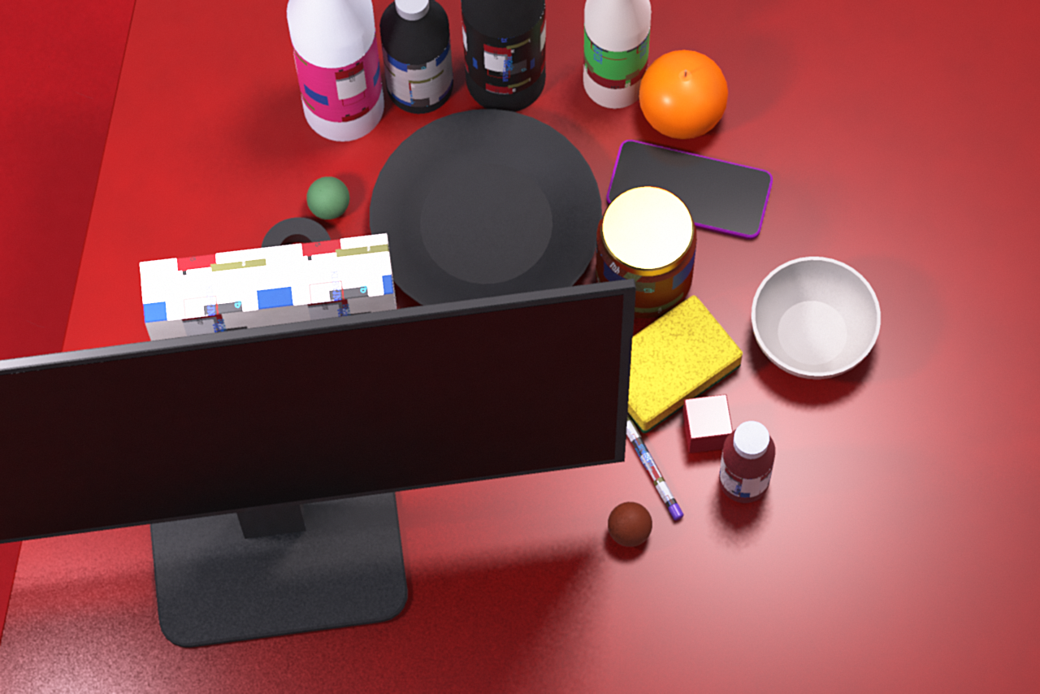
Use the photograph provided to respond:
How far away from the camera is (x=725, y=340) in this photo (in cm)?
265.5

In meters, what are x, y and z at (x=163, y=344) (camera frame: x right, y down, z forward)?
(-0.262, -0.002, 2.161)

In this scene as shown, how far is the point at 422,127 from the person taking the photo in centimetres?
274.4

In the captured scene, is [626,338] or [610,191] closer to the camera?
[626,338]

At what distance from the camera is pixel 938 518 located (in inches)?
103.23

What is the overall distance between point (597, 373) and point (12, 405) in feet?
1.498

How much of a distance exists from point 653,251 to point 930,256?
0.285m

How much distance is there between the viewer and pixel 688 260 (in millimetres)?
2620

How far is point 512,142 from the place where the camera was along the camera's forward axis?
9.025ft

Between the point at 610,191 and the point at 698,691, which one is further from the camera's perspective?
the point at 610,191

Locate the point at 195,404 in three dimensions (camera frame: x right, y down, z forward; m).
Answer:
(-0.250, 0.044, 2.269)

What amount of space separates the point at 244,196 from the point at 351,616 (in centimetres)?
42.5

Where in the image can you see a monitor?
(307, 444)

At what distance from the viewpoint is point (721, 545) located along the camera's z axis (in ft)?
8.580

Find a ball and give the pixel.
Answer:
(327, 197)

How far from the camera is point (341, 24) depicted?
257.9cm

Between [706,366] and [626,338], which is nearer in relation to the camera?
[626,338]

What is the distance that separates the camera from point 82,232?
11.819 ft

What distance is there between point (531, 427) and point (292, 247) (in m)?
0.246
